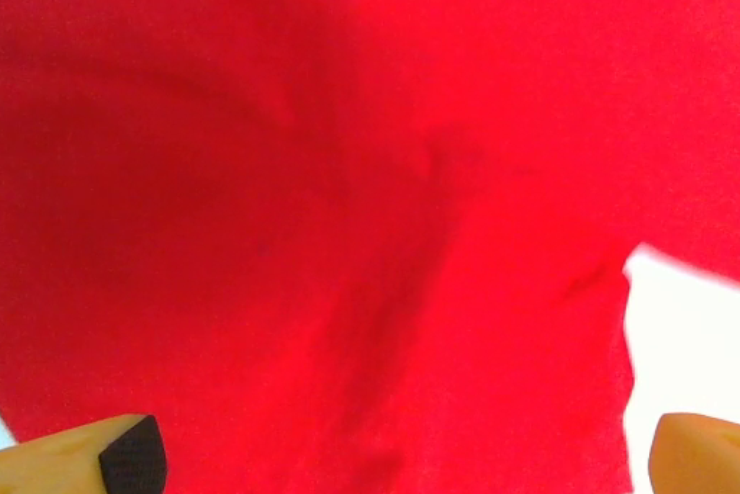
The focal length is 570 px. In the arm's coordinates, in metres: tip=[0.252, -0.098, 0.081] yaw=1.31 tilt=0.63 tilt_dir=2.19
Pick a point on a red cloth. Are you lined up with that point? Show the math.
Red cloth: pixel (367, 176)
Spot straight below the gripper: (305, 369)
Offset right in the picture ≈ 0.017 m
Offset up in the picture ≈ 0.052 m
Picture right, in the arm's axes = (cos(yaw), sin(yaw)) = (cos(1.31), sin(1.31)) = (0.258, 0.966)
Picture up, in the arm's axes = (-sin(yaw), cos(yaw)) = (-0.966, 0.258)
Move = offset right × picture right + offset up × picture up = 0.017 × (0.258, 0.966) + 0.052 × (-0.966, 0.258) = (-0.046, 0.030) m
Target = tip + move = (0.252, -0.098) + (-0.046, 0.030) = (0.206, -0.068) m
Length of the move = √((-0.046)² + 0.030²) = 0.055 m
Lined up (within 0.02 m)? 0.055 ≥ 0.02, so no
